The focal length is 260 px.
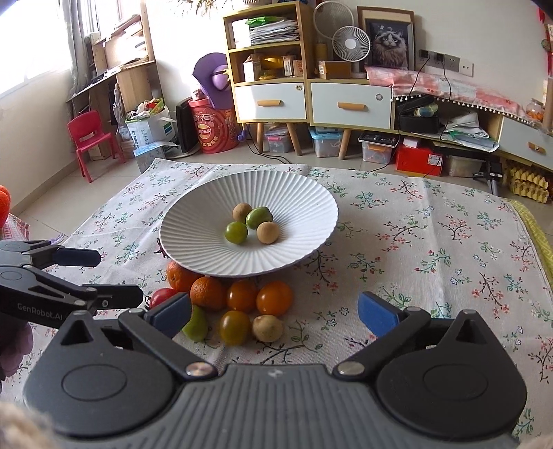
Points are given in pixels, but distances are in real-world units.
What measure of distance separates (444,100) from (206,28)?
54.97 inches

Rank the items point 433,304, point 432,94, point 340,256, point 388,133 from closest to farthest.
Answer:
point 433,304
point 340,256
point 432,94
point 388,133

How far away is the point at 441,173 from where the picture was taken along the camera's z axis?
1026 mm

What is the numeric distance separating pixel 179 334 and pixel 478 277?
0.33m

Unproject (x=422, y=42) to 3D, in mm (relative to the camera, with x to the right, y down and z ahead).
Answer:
(734, -955, 843)

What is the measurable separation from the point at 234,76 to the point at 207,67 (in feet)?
0.63

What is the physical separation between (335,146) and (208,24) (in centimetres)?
111.9

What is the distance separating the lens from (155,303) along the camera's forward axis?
0.23 metres

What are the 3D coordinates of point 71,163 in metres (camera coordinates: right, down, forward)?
(-1.933, -0.678, 1.820)

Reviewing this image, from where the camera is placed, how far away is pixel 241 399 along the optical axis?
0.150 feet

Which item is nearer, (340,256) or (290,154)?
(340,256)

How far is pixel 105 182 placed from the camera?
1443 millimetres

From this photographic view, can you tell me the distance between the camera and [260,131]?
128.2 cm

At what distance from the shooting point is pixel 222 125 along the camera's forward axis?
1368mm

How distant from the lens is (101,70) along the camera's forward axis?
5.270ft

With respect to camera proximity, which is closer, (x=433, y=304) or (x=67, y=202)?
(x=433, y=304)

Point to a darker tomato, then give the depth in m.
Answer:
(235, 327), 0.207 m

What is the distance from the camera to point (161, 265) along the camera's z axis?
0.31 metres
